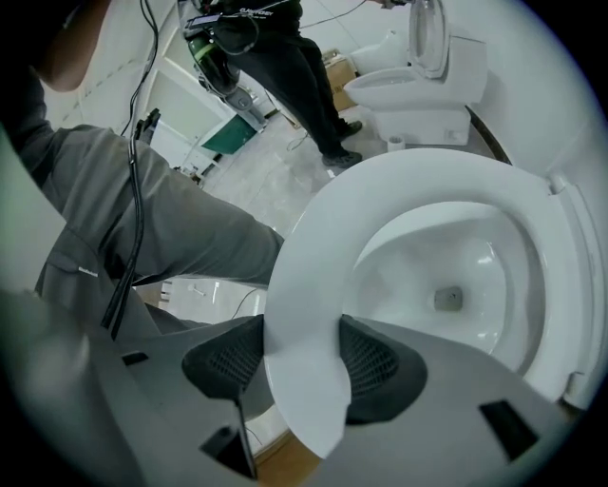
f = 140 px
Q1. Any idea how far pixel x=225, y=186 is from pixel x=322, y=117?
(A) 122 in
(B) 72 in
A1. (B)

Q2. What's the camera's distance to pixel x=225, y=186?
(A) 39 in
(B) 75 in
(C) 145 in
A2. (B)

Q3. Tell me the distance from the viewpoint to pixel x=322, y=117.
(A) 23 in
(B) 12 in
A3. (A)

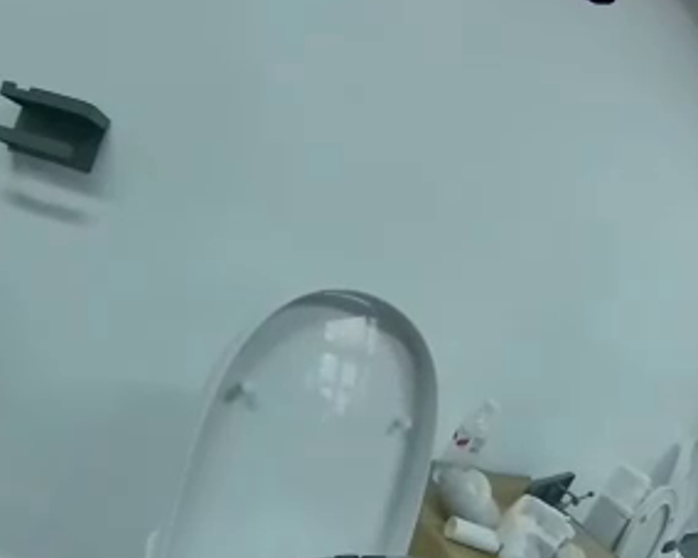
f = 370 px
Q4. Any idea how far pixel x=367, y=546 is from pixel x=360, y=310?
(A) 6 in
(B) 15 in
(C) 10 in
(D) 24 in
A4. (B)

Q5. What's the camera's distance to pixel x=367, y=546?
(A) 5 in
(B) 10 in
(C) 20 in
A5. (C)

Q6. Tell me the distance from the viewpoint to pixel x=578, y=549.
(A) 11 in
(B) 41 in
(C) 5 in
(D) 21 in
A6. (D)

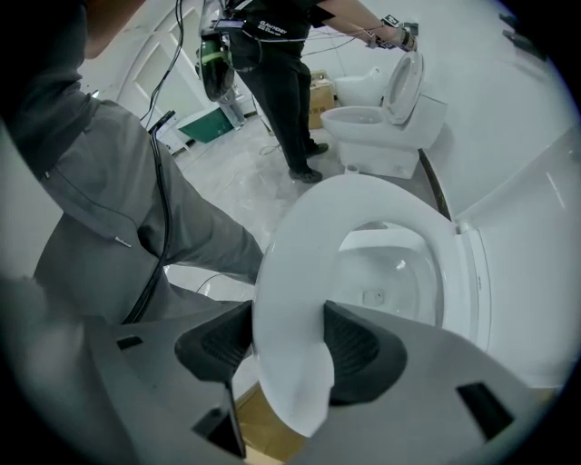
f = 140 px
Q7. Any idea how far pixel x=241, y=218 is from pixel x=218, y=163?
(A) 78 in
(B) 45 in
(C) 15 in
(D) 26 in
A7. (B)

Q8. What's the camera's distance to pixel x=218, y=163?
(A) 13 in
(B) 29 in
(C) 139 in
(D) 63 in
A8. (D)

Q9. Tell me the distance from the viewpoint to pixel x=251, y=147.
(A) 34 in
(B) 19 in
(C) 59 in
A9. (C)

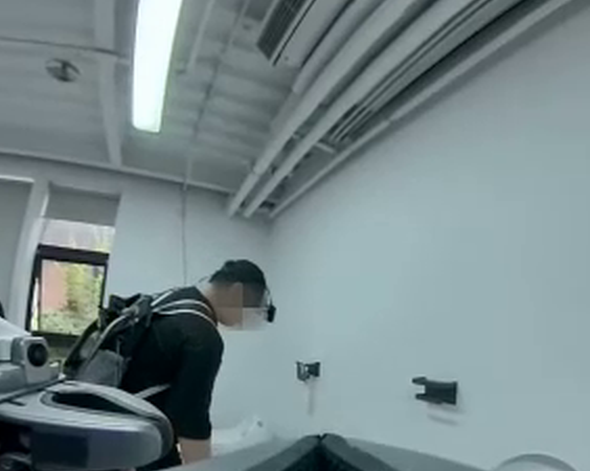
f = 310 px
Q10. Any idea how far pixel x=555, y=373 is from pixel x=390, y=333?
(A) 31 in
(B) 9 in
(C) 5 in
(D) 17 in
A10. (A)

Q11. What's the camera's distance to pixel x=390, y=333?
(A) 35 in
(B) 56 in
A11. (B)

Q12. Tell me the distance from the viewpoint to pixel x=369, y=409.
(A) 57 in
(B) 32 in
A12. (A)

